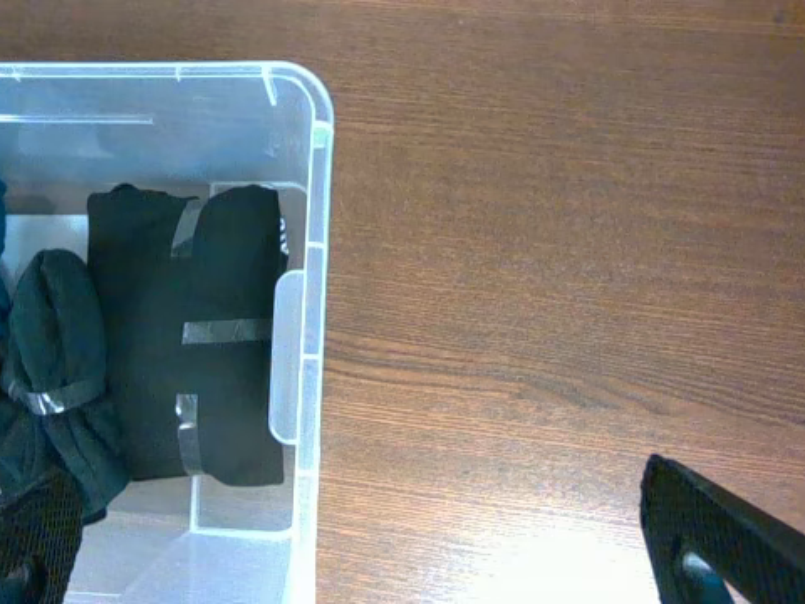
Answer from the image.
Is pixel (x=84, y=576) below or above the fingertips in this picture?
Below
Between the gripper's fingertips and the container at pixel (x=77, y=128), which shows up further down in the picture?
The gripper's fingertips
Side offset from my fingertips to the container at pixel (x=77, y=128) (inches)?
6 inches left
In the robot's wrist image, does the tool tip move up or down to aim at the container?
Up
